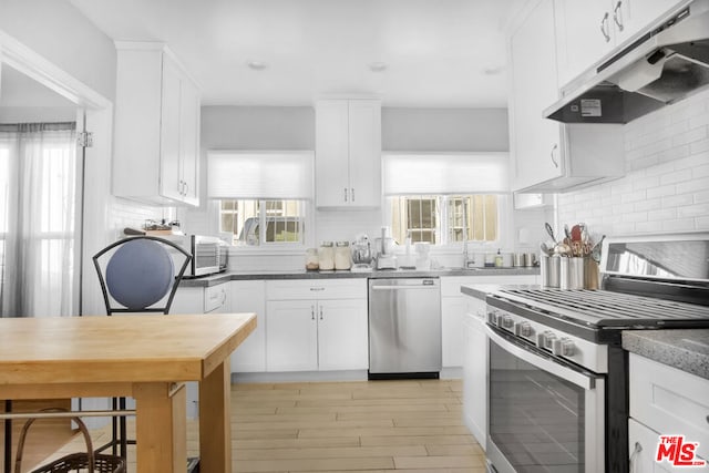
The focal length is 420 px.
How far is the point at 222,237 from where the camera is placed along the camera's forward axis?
4270 millimetres

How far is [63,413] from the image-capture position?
113 cm

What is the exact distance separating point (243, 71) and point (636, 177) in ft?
9.78

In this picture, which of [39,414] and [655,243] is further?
[655,243]

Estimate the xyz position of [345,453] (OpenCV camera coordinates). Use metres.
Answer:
(-0.05, 1.17, 2.29)

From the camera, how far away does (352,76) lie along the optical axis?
3.69 m

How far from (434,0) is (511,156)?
107 cm

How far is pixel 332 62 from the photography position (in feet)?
11.2

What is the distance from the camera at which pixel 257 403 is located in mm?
3070

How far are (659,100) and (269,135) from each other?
346 centimetres

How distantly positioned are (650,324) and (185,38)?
3215 millimetres

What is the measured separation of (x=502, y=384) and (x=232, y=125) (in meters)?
3.61

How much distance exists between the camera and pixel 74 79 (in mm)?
2592

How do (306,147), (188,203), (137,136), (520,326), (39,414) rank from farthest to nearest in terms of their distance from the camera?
(306,147) > (188,203) > (137,136) > (520,326) > (39,414)

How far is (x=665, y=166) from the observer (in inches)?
67.1

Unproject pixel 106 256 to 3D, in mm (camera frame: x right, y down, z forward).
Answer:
(-1704, 137, 2908)

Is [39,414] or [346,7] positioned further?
[346,7]

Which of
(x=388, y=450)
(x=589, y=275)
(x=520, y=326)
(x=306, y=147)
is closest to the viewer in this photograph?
(x=520, y=326)

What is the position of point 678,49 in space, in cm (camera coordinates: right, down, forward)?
(96, -55, 125)

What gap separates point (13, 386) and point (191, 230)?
3358mm

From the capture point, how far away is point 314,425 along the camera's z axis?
2660 mm

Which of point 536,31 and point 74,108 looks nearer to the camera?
point 536,31

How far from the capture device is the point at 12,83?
3.71 metres
